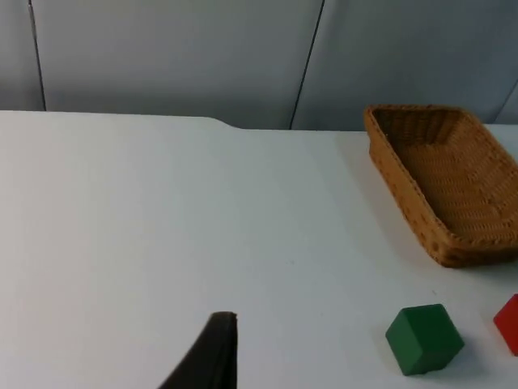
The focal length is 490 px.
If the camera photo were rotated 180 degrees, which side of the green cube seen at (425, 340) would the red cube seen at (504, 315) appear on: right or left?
Left.
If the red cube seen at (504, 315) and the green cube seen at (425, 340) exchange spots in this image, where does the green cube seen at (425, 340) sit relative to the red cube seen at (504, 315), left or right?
Right.
